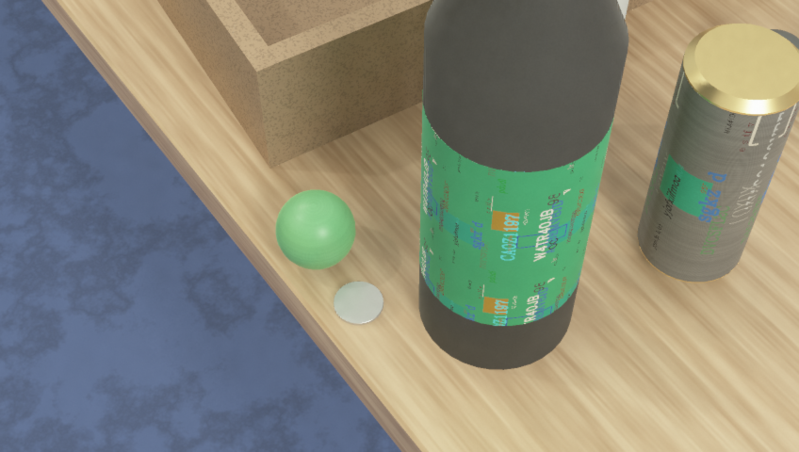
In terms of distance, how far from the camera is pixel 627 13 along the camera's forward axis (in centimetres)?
72.1

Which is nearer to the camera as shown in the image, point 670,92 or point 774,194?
point 774,194

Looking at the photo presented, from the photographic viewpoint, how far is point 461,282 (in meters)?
0.528

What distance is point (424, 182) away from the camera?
19.97 inches

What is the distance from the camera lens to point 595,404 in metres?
0.567

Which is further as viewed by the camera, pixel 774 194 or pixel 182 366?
pixel 182 366

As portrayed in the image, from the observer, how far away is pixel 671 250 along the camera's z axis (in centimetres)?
58.9

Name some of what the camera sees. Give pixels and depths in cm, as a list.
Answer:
- coin (358, 303): 59.8 cm
- can (719, 150): 52.2 cm

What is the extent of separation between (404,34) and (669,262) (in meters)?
0.178

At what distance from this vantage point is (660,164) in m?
0.563

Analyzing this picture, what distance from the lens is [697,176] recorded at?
1.775 feet

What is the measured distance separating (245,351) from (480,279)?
1.034 meters

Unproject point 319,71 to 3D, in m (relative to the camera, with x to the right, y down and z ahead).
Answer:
(-0.040, -0.079, 0.615)

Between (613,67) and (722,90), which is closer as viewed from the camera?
(613,67)

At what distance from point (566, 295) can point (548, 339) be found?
3.1 centimetres

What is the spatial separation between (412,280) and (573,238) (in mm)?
122

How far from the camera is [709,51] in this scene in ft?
1.695

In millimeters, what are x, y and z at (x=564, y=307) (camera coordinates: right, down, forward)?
(76, 38, 558)
